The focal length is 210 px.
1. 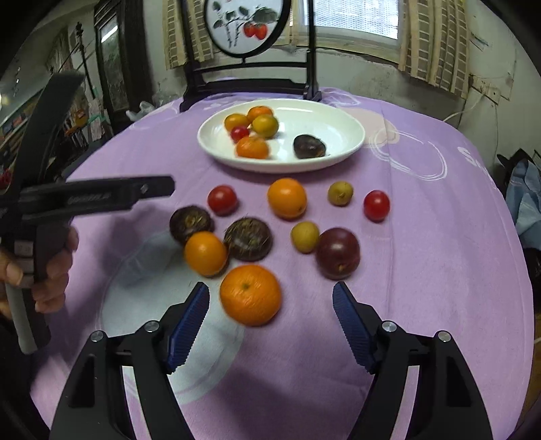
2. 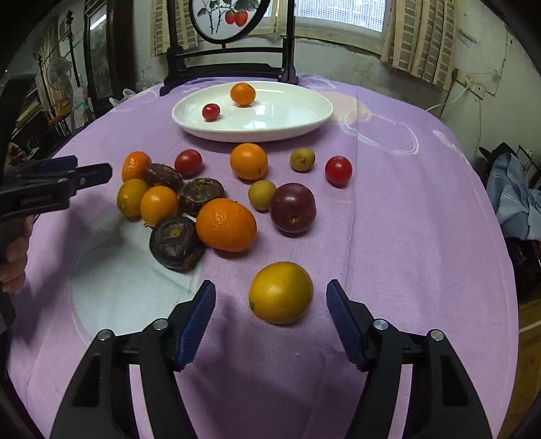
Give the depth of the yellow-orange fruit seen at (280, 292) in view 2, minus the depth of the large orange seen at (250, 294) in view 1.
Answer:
-2.1 cm
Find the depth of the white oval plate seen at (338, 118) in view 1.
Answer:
31.8 cm
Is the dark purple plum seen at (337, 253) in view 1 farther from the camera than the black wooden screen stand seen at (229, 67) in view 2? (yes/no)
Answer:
no
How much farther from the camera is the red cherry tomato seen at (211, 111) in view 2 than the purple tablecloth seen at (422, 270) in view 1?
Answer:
11.5 cm
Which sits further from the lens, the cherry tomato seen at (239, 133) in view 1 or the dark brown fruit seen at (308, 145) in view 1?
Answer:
the cherry tomato
